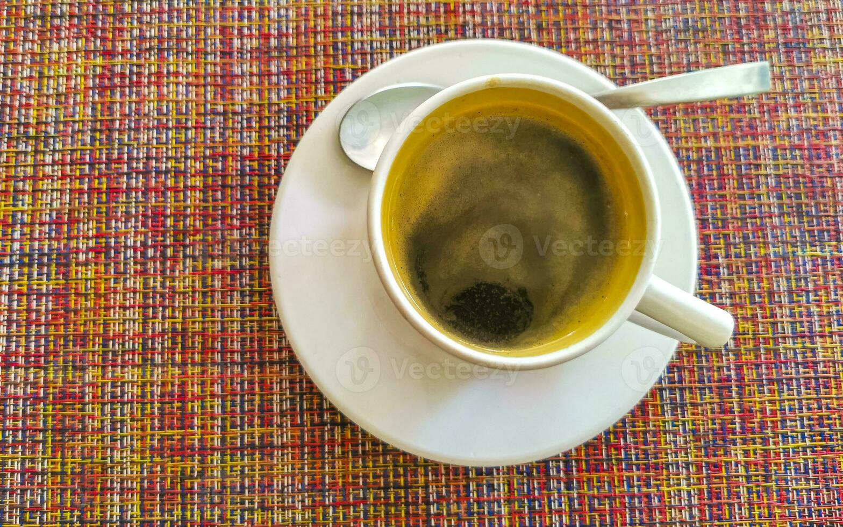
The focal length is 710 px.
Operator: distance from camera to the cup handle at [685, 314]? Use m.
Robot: 0.213m
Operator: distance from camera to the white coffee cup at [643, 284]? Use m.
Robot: 0.214m
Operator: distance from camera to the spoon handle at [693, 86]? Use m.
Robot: 0.223m
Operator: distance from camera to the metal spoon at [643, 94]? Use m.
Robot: 0.234m
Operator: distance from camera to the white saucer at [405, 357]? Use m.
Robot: 0.248m
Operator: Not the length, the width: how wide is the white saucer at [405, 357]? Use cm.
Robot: 14.5cm
